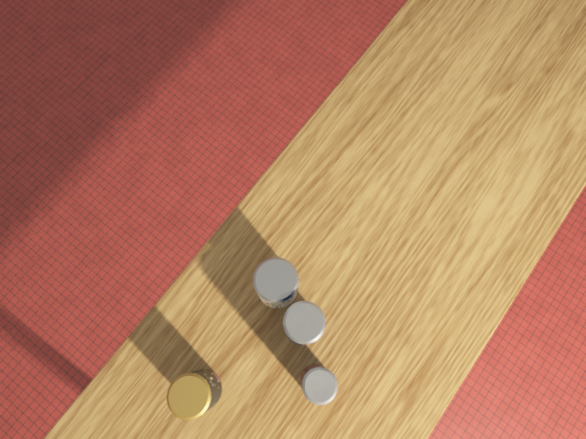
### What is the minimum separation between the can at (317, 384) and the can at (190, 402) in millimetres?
135mm

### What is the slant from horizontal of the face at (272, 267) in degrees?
0°

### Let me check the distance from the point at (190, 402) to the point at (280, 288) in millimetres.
214mm

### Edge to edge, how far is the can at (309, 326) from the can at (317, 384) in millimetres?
35mm

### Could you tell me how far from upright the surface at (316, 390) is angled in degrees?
90°

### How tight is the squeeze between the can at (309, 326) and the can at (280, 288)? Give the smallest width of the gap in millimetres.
11mm

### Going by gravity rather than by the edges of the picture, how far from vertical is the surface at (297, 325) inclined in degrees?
90°

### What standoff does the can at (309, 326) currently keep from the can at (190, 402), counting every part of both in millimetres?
137mm

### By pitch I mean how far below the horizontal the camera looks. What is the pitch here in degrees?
74°

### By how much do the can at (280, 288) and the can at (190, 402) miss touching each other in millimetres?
146mm

